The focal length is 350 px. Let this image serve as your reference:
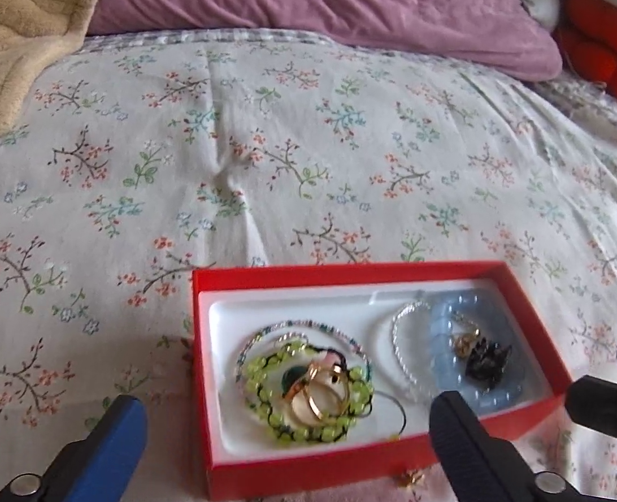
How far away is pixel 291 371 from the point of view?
6.54 inches

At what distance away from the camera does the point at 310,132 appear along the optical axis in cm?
35.2

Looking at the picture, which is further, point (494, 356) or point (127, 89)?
point (127, 89)

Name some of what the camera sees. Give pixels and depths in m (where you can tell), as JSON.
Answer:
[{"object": "silver chain", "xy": [395, 345]}, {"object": "red box", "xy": [347, 470], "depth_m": 0.154}, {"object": "green bead bracelet", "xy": [259, 380]}, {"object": "blue bead bracelet", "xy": [443, 328]}, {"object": "black charm", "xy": [487, 360], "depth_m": 0.192}]

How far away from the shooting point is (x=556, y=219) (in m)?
0.353

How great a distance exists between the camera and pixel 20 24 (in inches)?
14.86

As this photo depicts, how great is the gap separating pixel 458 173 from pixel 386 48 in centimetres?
30.6

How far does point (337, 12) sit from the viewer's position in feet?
1.755

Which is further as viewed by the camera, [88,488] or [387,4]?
[387,4]

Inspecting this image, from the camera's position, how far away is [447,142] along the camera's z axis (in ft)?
1.278

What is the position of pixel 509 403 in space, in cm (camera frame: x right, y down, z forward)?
(10.2, 7.4, 18.1)

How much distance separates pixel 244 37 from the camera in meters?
0.453

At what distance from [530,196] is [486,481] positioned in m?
0.368

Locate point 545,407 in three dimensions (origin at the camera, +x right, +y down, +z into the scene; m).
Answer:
(0.118, 0.074, 0.170)

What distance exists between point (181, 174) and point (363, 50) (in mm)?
384

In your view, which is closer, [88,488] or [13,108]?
[88,488]

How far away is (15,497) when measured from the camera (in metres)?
0.055

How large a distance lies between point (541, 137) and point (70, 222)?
487 millimetres
